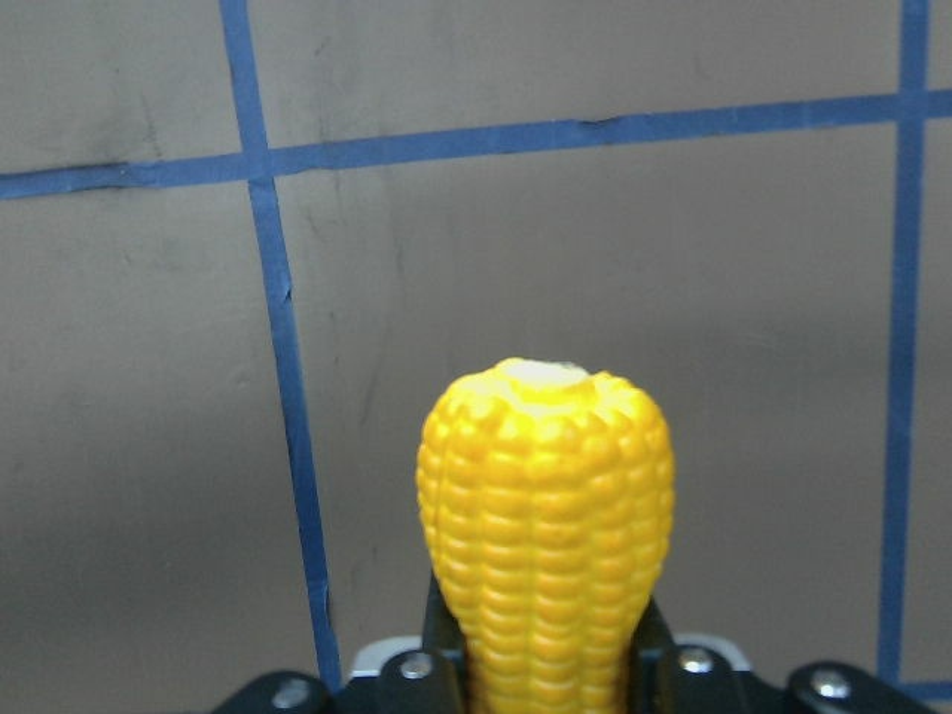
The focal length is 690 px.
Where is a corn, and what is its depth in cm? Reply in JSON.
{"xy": [546, 461], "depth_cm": 11.3}
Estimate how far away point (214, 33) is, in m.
0.253
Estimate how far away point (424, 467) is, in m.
0.130
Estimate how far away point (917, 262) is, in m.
0.256
